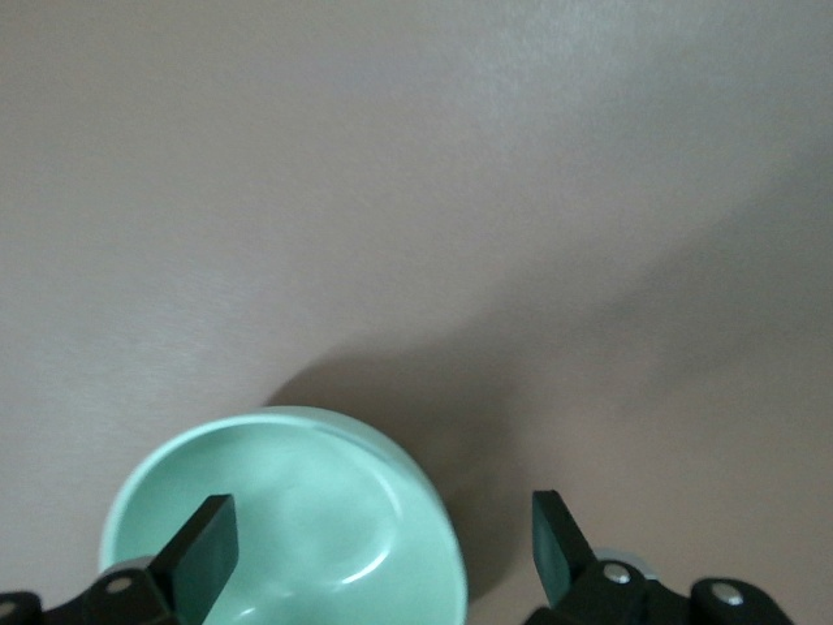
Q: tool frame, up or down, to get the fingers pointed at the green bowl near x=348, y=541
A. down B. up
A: A.
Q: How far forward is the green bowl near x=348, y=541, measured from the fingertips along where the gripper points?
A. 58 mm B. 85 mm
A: A.
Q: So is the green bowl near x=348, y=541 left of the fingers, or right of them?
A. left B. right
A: A.
